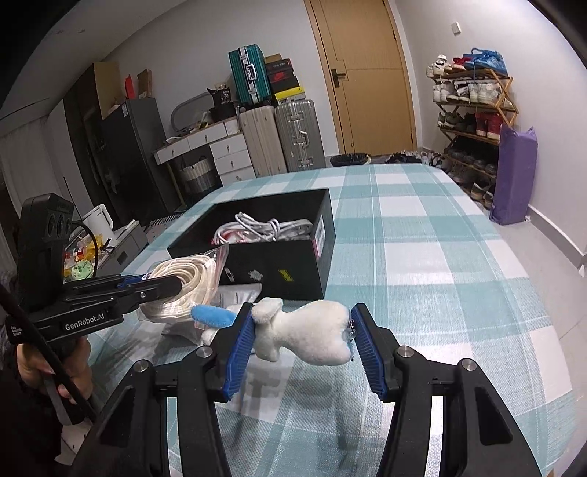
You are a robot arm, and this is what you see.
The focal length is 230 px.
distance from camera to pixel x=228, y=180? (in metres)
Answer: Approximately 1.992 m.
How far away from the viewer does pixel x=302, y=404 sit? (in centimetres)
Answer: It's 14.0 cm away.
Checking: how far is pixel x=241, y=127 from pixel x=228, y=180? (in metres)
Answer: Somewhere around 0.532 m.
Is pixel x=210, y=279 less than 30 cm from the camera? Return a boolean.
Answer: True
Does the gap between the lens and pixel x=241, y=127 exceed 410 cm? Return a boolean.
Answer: False
